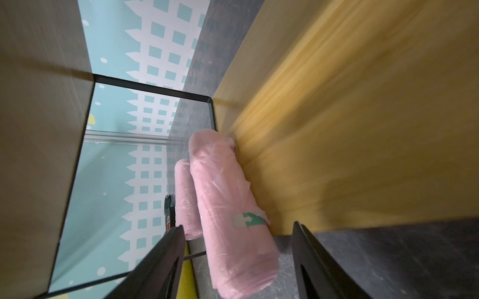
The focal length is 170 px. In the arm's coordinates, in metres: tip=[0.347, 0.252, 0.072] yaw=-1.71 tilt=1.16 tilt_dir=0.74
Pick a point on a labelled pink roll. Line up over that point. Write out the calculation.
Labelled pink roll: at (242, 249)
Spot straight below the gripper: (299, 227)
Error right in the picture: about -0.018 m
Error up in the picture: about -0.014 m
Picture right, in the arm's axes = (cos(yaw), sin(yaw)) = (cos(-1.71), sin(-1.71)) = (-0.139, -0.990)
Picture up, in the arm's axes = (-sin(yaw), cos(yaw)) = (0.990, -0.139)
Move = error right * picture right + error up * picture up = -0.018 * (-0.139, -0.990) + (-0.014) * (0.990, -0.139) = (-0.011, 0.020) m
Goal = tip + move = (0.347, 0.252) + (-0.011, 0.020) = (0.336, 0.272) m
Distance to move = sqrt((-0.011)^2 + 0.020^2) = 0.023 m
Already lined up (within 0.02 m)? 0.023 >= 0.02, so no
